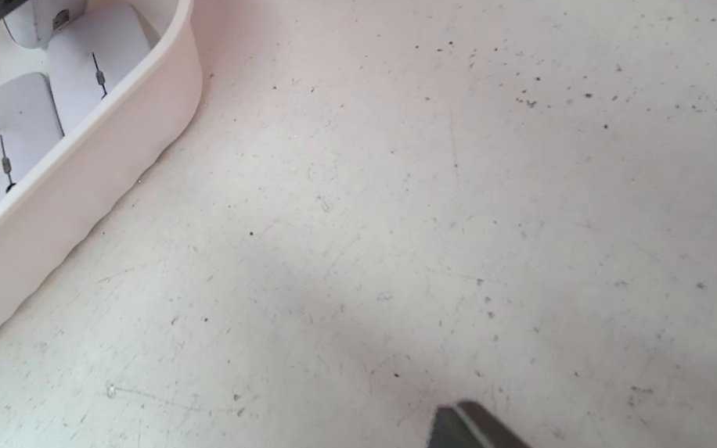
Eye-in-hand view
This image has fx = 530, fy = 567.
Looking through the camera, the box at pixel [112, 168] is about twenty-one centimetres away.
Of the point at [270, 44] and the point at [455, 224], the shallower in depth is the point at [455, 224].
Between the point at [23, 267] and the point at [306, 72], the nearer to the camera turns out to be the point at [23, 267].
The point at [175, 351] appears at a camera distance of twenty-one centimetres.
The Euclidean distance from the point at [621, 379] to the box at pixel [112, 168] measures twenty centimetres.
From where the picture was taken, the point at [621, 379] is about twenty-one centimetres away.
